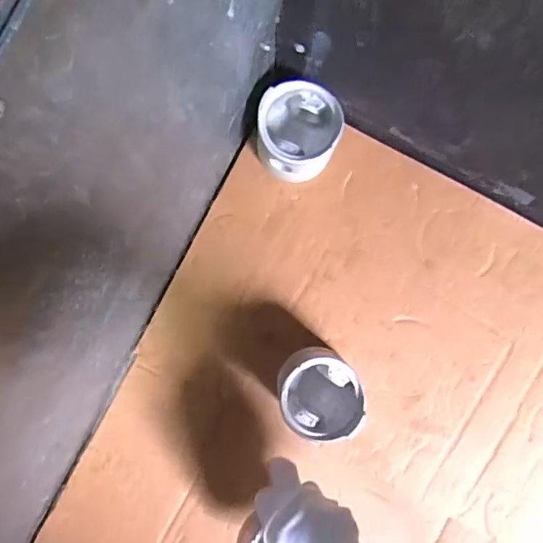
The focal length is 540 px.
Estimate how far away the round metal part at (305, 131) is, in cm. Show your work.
Opposite edges: (300, 80), (300, 183)
True size ~ 11.2 cm
Size in the image = 183 - 80 = 103 px
Distance from the camera = focal length * true size / size in the image = 540 * 11.2 / 103 = 58.7 cm
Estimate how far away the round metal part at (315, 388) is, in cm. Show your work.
Opposite edges: (321, 347), (321, 442)
True size ~ 10.1 cm
Size in the image = 442 - 347 = 95 px
Distance from the camera = focal length * true size / size in the image = 540 * 10.1 / 95 = 57.4 cm
